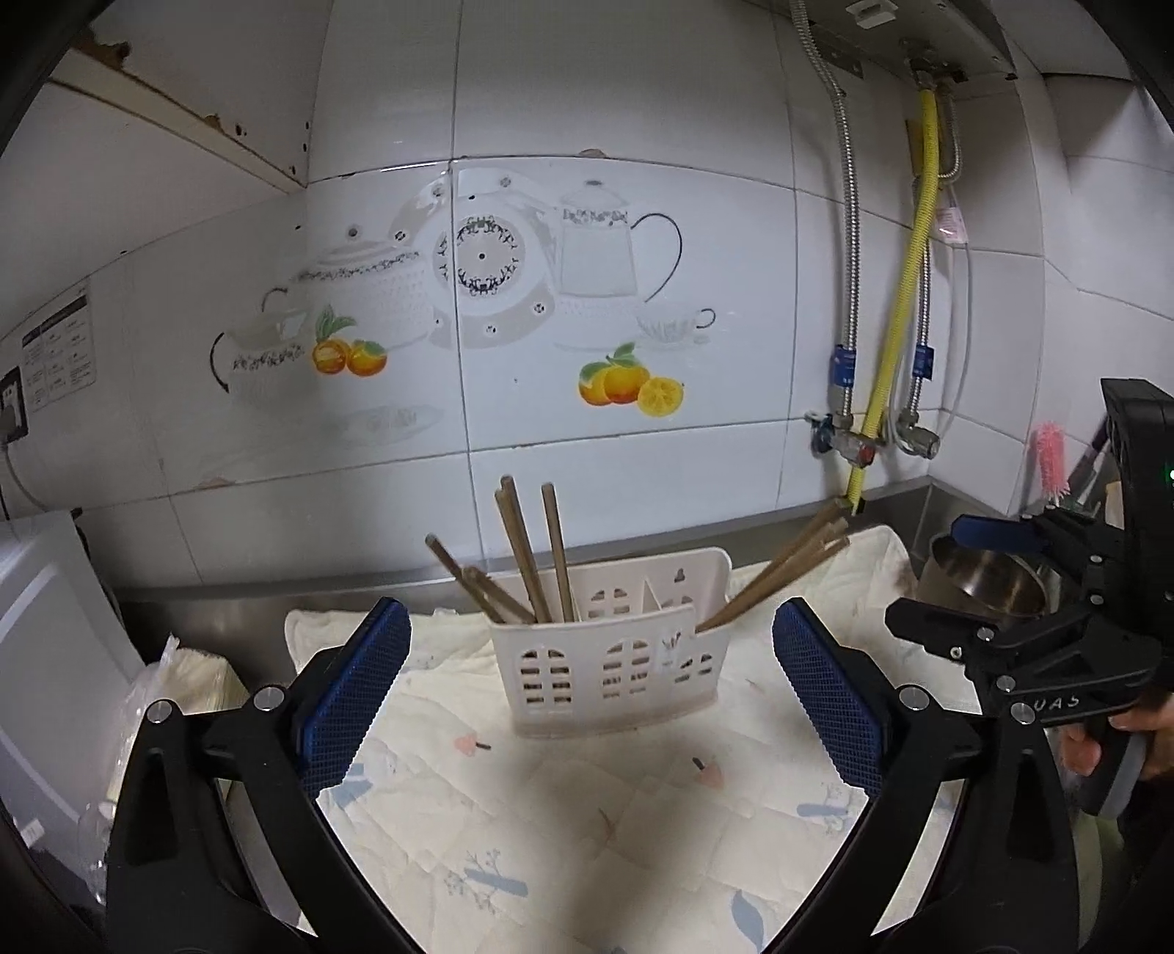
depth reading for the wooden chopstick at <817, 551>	10.7 in
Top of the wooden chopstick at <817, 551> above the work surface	7.8 in
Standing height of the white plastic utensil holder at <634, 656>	5.4 in
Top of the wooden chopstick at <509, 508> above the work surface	9.6 in
